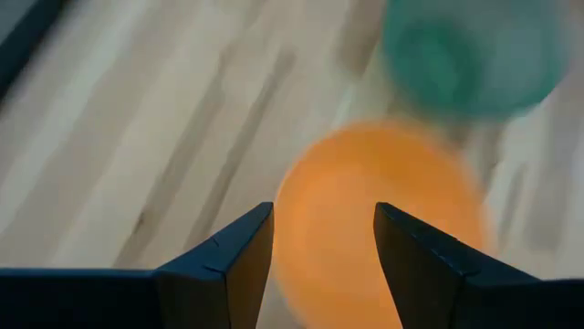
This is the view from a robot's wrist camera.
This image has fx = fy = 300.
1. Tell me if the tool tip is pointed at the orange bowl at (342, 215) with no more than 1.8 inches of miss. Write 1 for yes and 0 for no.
0
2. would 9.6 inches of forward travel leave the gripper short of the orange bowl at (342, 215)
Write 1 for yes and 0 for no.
0
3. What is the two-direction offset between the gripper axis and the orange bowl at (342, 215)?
1.3 inches right / 3.1 inches down
